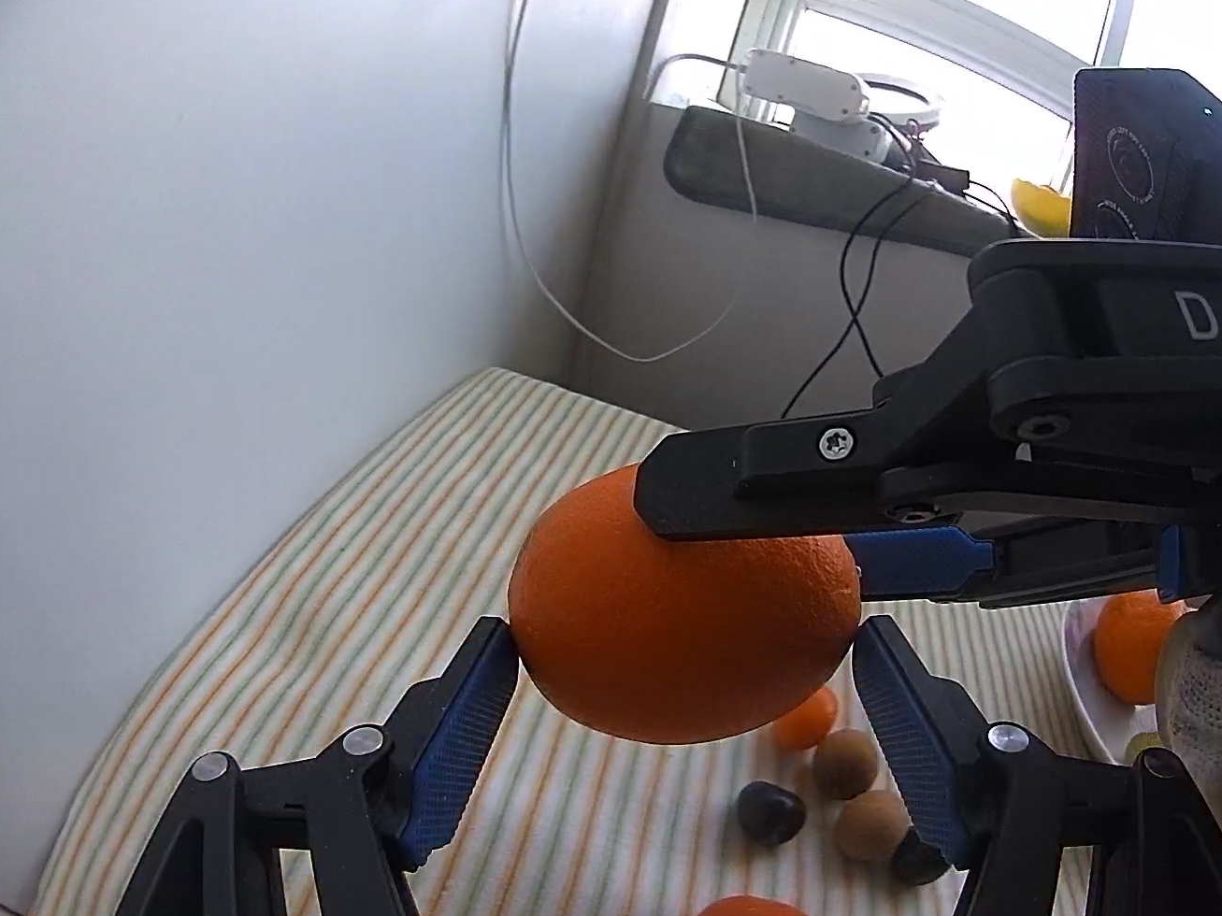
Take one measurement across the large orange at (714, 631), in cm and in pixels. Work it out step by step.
Actual span ≈ 6.7 cm
Edge pixels: (515, 564), (832, 672)
Span in the image = √((832 - 515)² + (672 - 564)²) = 335 px
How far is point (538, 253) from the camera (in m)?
0.392
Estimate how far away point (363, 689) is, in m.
0.165
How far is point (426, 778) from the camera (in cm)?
6.7
